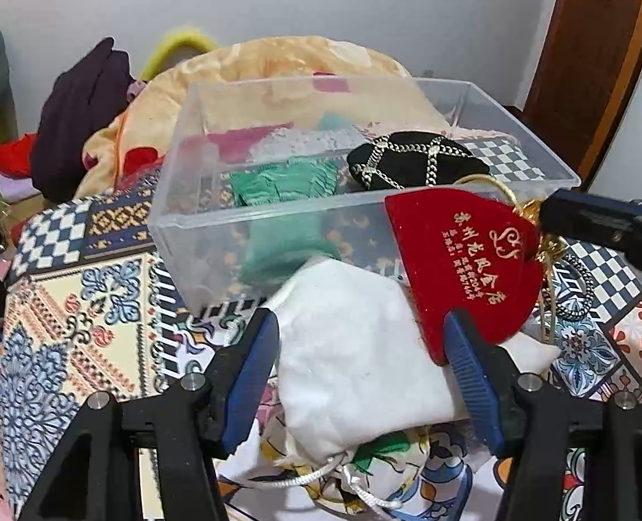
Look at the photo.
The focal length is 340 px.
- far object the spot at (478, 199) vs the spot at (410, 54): the spot at (410, 54)
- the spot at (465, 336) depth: 9.5 centimetres
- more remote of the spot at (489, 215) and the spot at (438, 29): the spot at (438, 29)
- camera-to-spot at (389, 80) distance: 25.9 centimetres
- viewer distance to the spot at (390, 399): 10.5 centimetres
